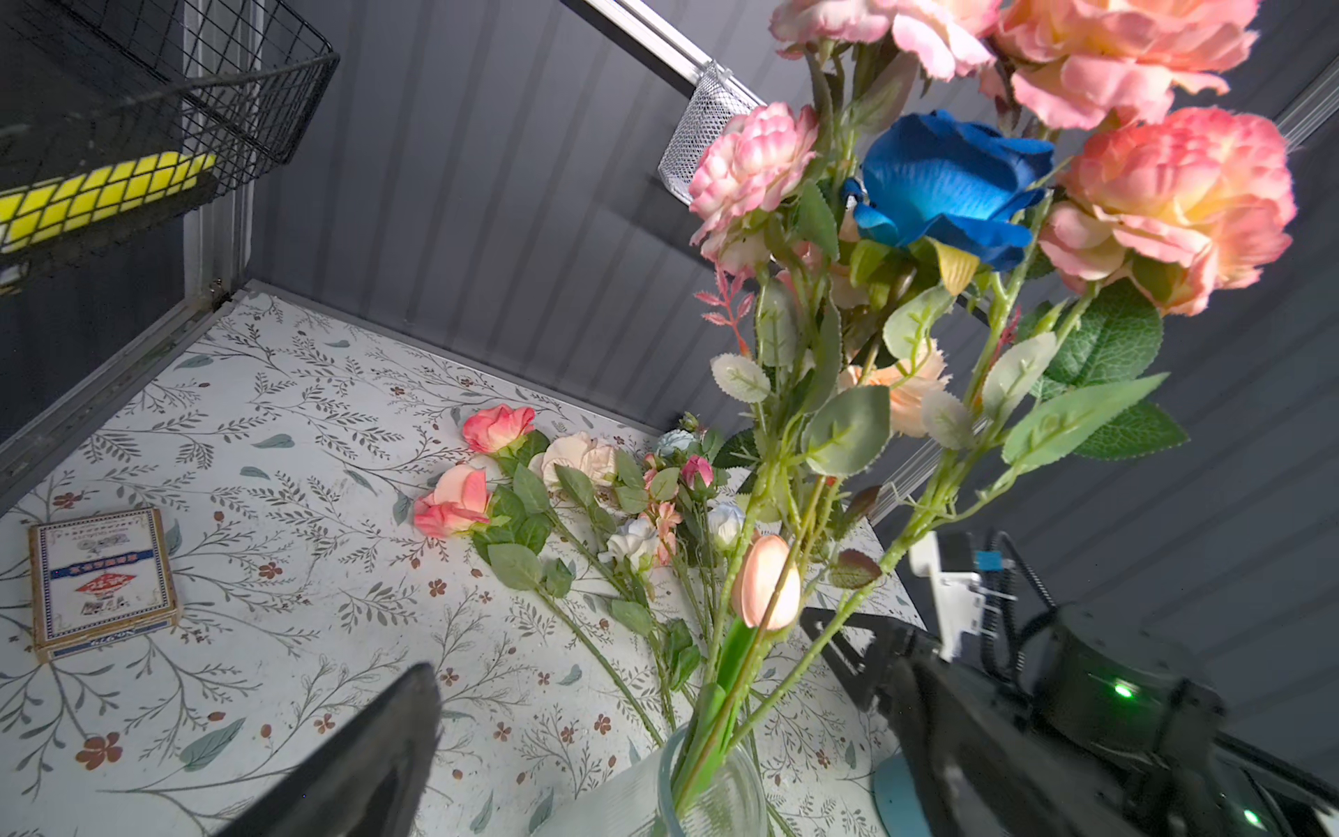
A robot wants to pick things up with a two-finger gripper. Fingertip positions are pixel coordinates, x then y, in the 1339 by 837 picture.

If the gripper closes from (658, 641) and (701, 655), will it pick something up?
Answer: Yes

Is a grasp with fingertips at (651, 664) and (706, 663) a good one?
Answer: Yes

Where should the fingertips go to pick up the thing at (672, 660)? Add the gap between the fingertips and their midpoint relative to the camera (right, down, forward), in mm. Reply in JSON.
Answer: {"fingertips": [[654, 649], [702, 656]], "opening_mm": 64, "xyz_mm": [10, 247, 532]}

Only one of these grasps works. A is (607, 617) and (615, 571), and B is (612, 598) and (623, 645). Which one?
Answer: B

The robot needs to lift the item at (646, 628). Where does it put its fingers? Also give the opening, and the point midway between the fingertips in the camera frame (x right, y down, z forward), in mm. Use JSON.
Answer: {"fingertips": [[621, 649], [628, 598]], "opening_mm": 57, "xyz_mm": [-49, 204, 503]}

